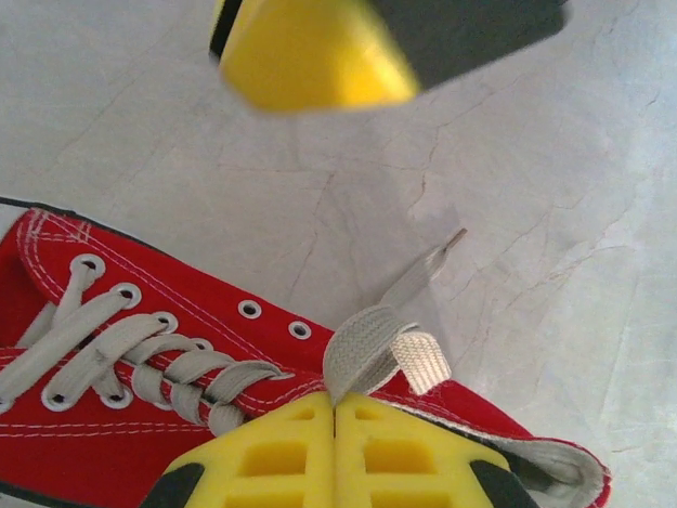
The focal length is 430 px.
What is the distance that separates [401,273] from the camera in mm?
217

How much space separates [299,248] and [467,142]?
0.440ft

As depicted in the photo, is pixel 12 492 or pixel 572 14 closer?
pixel 12 492

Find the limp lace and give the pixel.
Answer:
[370,348]

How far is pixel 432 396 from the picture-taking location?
13.5 centimetres

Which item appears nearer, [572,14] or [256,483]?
[256,483]

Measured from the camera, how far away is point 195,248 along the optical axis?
0.624 feet

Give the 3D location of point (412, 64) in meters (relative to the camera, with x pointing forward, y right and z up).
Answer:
(0.080, 0.014, 0.036)

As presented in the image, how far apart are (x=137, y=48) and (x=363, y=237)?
15.5cm

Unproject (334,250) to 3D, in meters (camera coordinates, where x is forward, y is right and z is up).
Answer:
(0.210, -0.002, 0.002)

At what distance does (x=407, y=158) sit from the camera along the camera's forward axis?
0.810ft

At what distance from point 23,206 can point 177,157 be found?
0.077m

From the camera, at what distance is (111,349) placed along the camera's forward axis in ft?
0.400

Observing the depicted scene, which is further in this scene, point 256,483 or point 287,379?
point 287,379

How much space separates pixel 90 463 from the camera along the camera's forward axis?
12.5 cm

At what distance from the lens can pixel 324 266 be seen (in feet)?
0.675

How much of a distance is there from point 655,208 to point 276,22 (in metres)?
0.320

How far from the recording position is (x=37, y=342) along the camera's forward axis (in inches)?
4.79
